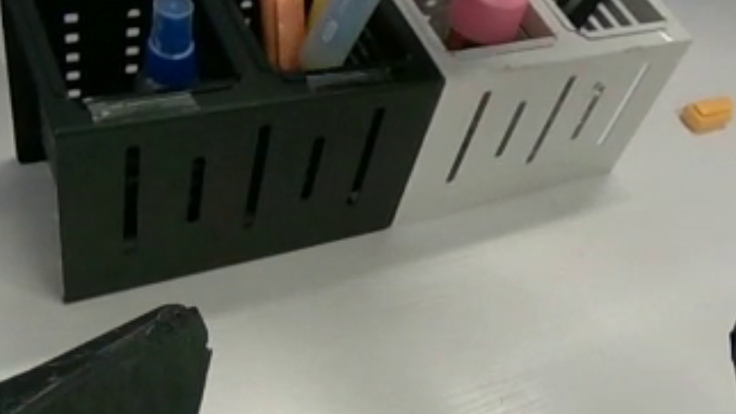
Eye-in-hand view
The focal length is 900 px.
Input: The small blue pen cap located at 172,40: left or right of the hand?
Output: Left.
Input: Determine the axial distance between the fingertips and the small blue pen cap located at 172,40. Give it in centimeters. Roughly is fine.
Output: Around 23 cm.
